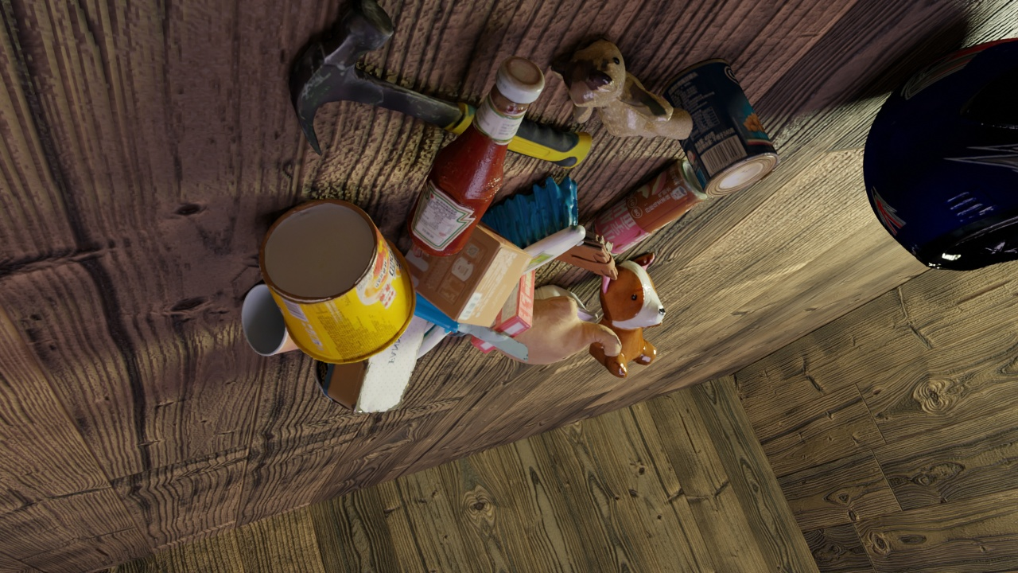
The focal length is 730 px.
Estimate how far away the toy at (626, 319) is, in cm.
118.9
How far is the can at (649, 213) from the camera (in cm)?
91.3
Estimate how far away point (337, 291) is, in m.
0.637
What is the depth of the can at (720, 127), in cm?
70.2
